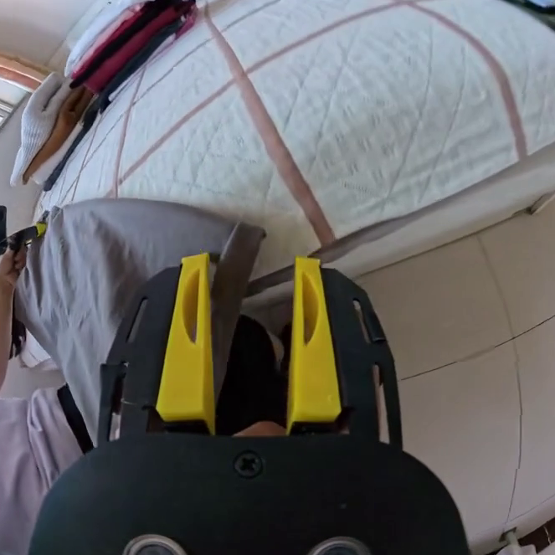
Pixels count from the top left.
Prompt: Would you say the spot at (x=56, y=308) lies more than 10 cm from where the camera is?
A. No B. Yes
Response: B. Yes

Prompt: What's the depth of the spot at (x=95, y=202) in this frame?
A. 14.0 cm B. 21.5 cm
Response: B. 21.5 cm

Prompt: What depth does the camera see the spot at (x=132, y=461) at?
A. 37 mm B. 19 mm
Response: A. 37 mm

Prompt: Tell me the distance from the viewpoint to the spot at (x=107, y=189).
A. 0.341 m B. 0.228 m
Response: B. 0.228 m

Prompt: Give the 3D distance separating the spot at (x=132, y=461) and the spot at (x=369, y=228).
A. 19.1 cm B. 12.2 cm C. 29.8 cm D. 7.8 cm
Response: A. 19.1 cm

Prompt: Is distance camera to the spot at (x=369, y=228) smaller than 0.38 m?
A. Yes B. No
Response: A. Yes

